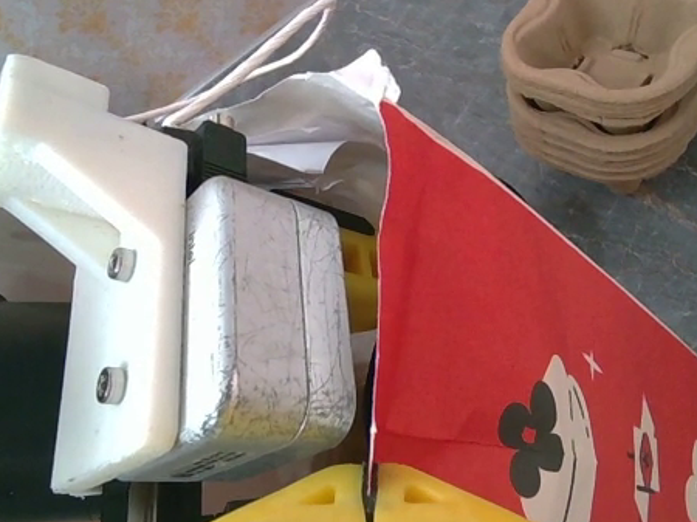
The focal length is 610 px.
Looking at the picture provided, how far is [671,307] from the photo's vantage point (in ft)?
1.15

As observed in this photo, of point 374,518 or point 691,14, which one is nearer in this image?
point 374,518

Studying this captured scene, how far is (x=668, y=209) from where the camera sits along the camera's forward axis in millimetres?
376

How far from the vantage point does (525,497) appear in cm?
12.0

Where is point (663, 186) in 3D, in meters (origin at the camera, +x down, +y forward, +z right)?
(-0.048, 0.382, 0.204)

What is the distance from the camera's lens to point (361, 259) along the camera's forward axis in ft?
0.62

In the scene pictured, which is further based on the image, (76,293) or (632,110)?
(632,110)

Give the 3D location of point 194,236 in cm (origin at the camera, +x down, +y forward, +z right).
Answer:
(-0.4, 9.3, -2.3)

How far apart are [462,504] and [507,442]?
4.6 centimetres

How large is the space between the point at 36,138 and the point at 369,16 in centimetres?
53.7

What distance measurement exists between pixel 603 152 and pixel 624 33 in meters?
0.08

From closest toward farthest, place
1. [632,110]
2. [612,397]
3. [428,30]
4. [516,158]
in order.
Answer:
1. [612,397]
2. [632,110]
3. [516,158]
4. [428,30]

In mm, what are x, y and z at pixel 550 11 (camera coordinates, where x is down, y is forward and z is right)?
(-142, 341, 116)

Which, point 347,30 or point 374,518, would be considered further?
point 347,30

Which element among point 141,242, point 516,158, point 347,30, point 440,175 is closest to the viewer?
point 141,242

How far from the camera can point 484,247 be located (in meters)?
0.12

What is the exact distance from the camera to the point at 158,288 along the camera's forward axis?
89 millimetres

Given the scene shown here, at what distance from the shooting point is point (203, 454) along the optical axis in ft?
0.29

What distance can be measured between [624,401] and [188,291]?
0.425ft

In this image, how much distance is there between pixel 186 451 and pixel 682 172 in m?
0.39

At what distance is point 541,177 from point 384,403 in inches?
14.34

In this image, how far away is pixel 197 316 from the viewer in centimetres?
8.7

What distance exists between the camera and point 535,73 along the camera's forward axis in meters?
0.32
